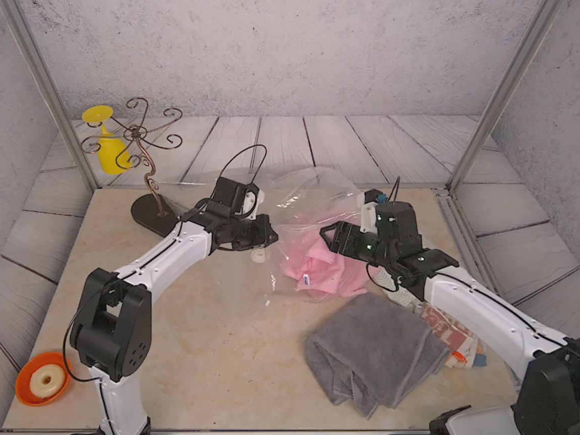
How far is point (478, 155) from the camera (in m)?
1.143
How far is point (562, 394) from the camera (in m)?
0.414
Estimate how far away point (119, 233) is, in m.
1.123
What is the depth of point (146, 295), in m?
0.493
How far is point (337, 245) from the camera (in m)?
0.773
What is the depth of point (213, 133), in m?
1.127
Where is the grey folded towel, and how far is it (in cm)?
(371, 354), 83.4 cm
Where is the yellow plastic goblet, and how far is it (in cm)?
(112, 151), 98.1 cm
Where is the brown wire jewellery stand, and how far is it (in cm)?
(136, 132), 92.0 cm
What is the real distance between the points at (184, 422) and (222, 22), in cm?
89.5
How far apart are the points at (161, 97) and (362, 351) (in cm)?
81.5
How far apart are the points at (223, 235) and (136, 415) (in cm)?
33.0
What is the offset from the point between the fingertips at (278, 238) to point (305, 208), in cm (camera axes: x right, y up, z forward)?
7.8, 7.0, 9.9
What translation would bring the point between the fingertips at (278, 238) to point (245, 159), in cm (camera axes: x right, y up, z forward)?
-7.3, 16.3, -15.0
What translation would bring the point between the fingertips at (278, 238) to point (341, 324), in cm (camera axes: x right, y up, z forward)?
14.3, -19.8, -2.4
